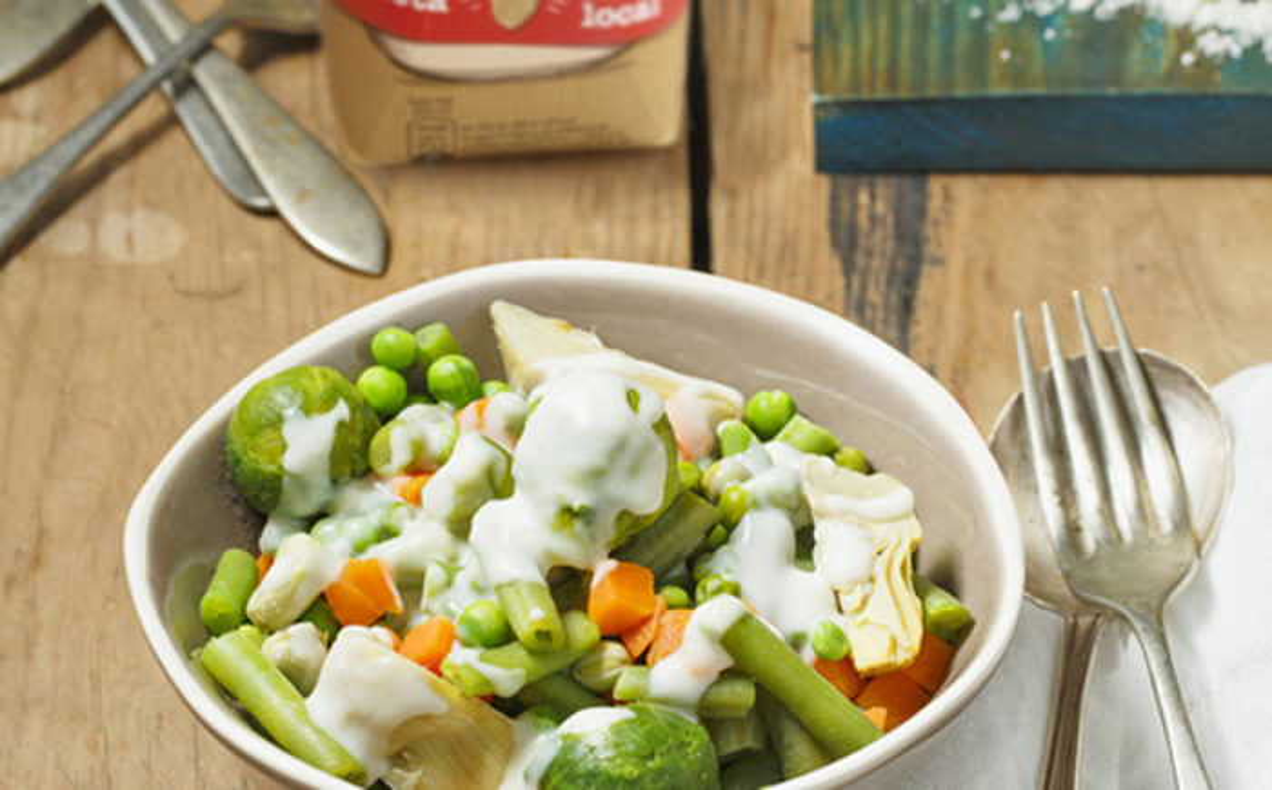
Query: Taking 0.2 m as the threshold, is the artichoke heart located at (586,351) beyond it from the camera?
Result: yes
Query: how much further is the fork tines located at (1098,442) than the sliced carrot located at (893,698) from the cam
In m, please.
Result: approximately 0.069 m
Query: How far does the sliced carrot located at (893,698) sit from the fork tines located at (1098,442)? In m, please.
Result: approximately 0.095 m
